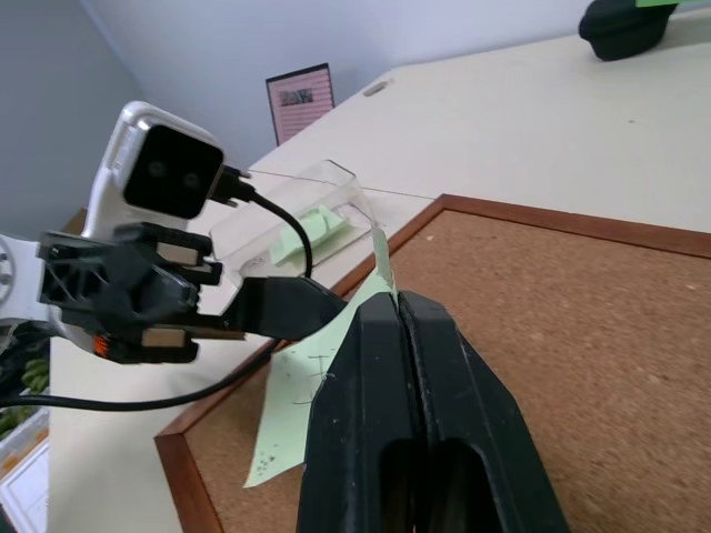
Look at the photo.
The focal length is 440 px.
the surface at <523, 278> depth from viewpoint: 0.256 m
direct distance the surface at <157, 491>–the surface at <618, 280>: 0.281 m
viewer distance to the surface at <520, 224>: 0.298 m
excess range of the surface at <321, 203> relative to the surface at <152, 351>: 0.225 m
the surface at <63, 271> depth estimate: 0.164 m
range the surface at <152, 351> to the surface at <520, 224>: 0.239 m
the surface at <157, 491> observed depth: 0.251 m
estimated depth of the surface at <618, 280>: 0.225 m
